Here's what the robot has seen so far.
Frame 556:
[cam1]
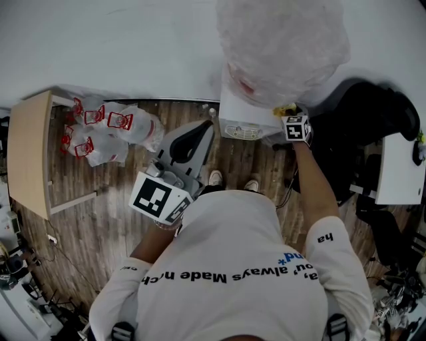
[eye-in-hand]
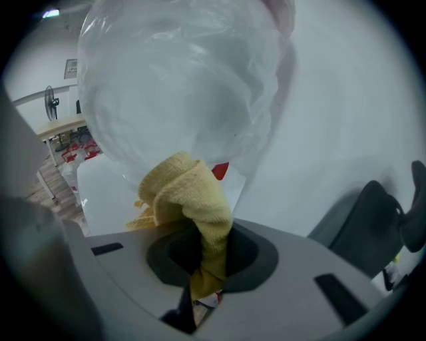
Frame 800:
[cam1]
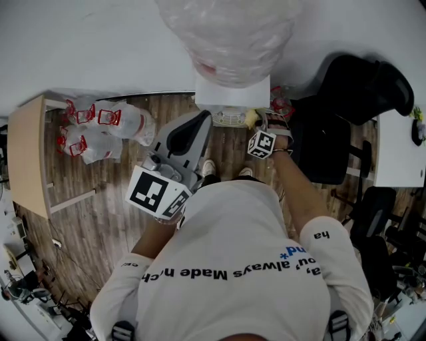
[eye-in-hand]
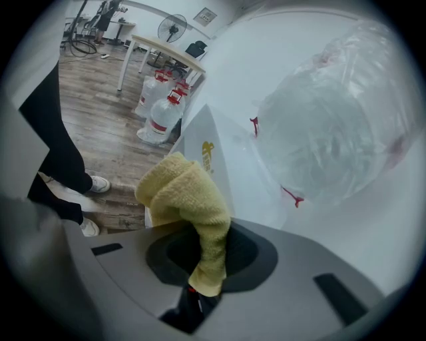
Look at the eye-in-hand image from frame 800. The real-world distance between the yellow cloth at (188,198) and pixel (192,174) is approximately 0.019 m.
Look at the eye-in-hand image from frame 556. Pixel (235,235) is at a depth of 0.075 m.
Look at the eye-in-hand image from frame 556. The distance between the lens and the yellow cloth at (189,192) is 0.074 m.
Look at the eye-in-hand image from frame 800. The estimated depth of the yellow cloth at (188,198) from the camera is 0.075 m.
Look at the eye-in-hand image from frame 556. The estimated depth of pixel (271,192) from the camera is 0.246 m.
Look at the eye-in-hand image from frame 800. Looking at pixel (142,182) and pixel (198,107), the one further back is pixel (198,107).
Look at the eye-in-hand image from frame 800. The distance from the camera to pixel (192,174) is 0.079 m.
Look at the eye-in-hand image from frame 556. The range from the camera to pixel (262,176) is 0.242 m.
